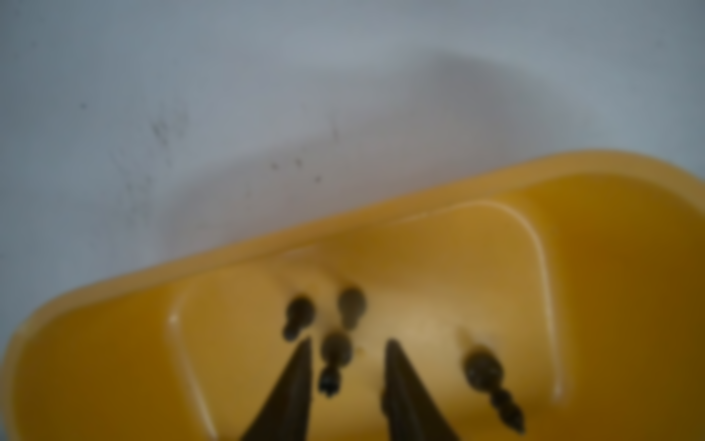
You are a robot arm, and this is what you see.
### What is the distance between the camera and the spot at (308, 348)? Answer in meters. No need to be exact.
The spot at (308, 348) sits about 0.09 metres away.

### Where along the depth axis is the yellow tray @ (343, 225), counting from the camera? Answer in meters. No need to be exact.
Maybe 0.07 metres.

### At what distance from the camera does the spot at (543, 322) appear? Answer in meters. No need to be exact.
The spot at (543, 322) sits about 0.14 metres away.

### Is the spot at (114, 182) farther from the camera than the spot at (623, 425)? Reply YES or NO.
YES

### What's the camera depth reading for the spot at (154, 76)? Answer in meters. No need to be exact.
I'd say 0.13 metres.

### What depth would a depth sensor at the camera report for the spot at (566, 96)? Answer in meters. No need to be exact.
Looks like 0.12 metres.

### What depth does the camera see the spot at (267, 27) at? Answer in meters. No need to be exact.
Around 0.13 metres.

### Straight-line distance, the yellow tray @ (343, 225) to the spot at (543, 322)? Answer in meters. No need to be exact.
Looks like 0.14 metres.

